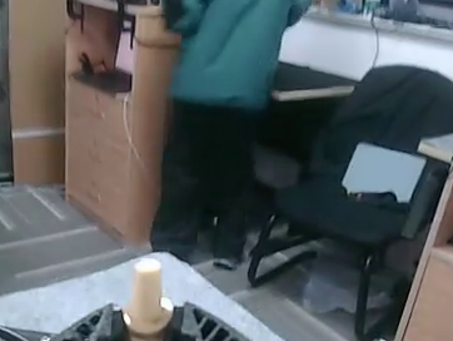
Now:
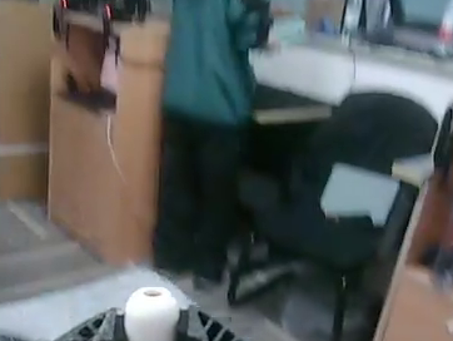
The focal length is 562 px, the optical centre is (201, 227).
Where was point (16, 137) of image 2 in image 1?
[32, 120]
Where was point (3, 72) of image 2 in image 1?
[17, 55]
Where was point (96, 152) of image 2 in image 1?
[113, 134]
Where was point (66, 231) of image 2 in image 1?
[85, 213]
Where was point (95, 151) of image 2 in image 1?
[112, 133]
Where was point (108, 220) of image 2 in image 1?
[126, 203]
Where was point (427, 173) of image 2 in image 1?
out of view
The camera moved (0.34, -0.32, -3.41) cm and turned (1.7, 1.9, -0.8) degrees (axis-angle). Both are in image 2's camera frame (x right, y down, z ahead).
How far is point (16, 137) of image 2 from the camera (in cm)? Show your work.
Same point in image 1: (32, 120)
Lens distortion: small
Without the rotation = (32, 120) rotated by (-1.7, -1.9, 0.8) degrees = (14, 134)
Disparity in y = 134 − 137 = -3 px, too small to triangulate
Depth ≈ 261.1 cm
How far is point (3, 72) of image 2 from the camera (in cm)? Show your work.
Same point in image 1: (17, 55)
Lens distortion: small
Without the rotation = (17, 55) rotated by (-1.7, -1.9, 0.8) degrees = (0, 69)
Disparity in x = 0 − 3 = -3 px, too small to triangulate
Depth ≈ 245.6 cm
